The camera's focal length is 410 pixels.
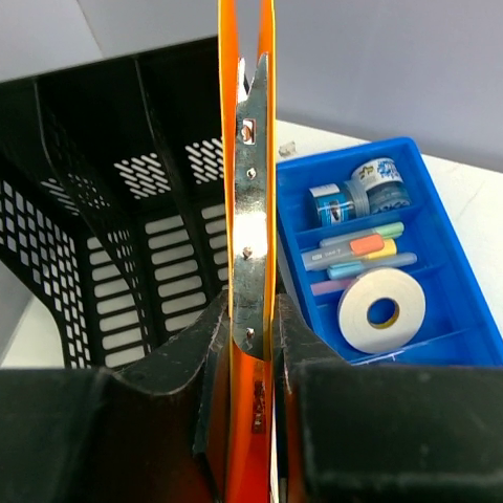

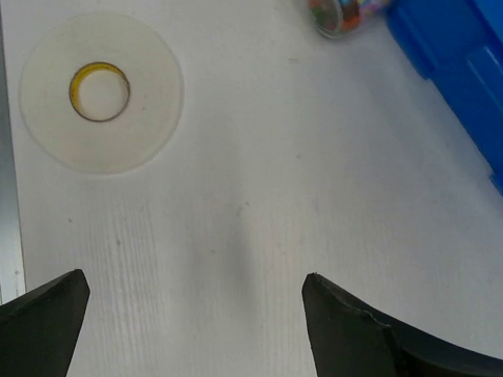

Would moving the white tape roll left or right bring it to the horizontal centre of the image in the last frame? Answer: right
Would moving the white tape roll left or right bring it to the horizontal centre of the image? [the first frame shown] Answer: left
